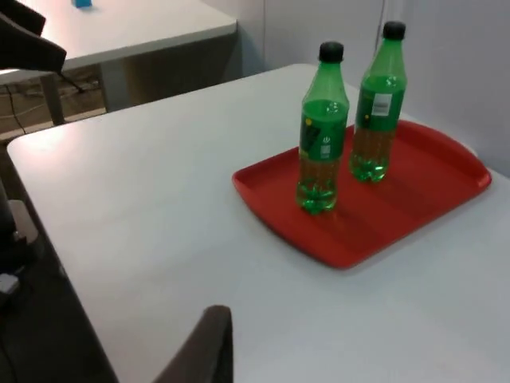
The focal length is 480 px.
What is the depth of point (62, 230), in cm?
69.2
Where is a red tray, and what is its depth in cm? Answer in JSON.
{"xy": [434, 175], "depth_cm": 79.6}
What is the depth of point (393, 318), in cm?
57.3
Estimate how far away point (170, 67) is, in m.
1.871
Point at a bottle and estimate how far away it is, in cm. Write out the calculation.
Location: (324, 103)
Opposite edges: (310, 213), (334, 41)
Size in pixels = √((334 − 310)² + (213 − 41)²) = 174 px
Real size ≈ 24.3 cm
Distance from the camera = focal length × real size / size in pixels = 480 × 24.3 / 174 = 67.0 cm
